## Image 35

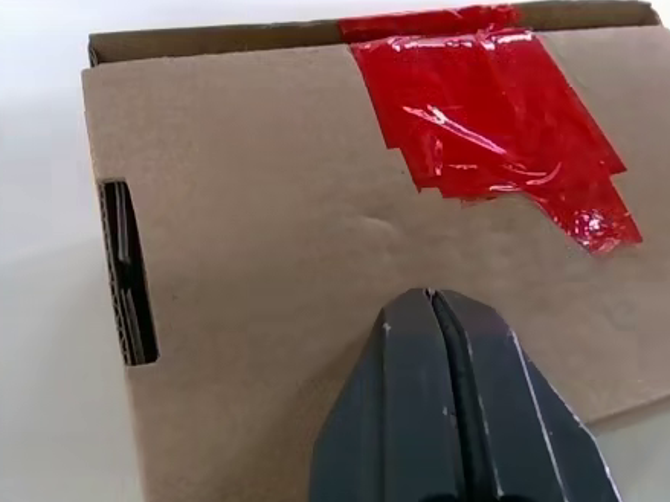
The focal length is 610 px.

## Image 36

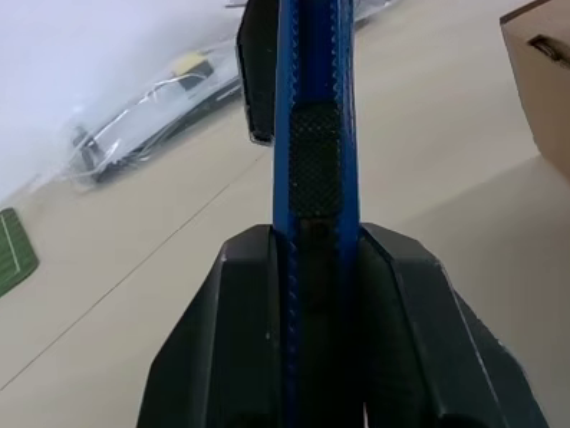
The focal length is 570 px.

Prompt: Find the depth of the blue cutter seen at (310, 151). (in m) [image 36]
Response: 0.094

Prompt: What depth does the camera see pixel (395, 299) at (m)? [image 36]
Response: 0.071

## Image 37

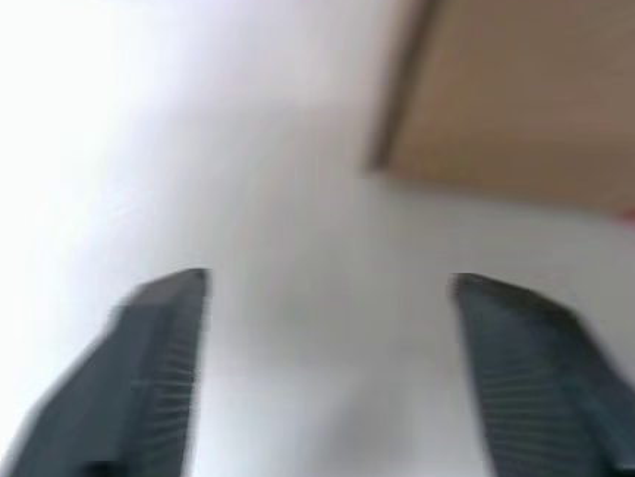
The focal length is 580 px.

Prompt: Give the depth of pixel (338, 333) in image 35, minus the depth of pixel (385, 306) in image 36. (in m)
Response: 0.024

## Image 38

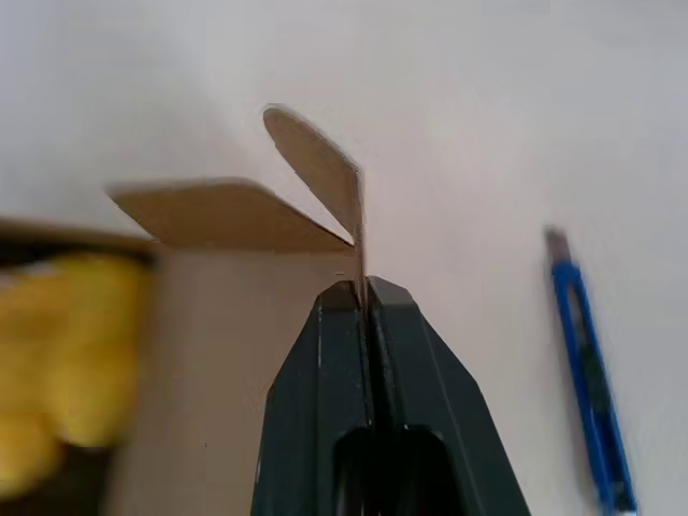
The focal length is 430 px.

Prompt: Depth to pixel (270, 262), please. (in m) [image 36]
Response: 0.080

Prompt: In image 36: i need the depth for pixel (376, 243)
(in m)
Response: 0.084

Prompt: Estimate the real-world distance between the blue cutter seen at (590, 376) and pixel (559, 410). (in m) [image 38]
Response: 0.020

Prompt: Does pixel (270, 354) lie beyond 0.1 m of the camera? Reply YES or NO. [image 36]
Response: NO

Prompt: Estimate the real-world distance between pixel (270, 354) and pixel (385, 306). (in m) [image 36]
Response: 0.017

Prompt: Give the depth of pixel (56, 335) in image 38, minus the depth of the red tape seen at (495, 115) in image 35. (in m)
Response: 0.043

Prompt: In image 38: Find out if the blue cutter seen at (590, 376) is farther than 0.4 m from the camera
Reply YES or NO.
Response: NO

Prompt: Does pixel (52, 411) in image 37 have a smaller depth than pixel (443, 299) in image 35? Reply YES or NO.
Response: YES

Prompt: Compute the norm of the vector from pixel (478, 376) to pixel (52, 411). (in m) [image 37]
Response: 0.062

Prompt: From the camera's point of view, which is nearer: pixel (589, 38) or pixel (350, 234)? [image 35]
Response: pixel (350, 234)

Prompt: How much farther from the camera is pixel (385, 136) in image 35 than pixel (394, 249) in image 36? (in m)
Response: 0.034

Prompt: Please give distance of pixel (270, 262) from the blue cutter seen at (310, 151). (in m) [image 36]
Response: 0.023

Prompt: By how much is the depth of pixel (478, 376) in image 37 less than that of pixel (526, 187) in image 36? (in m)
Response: 0.131

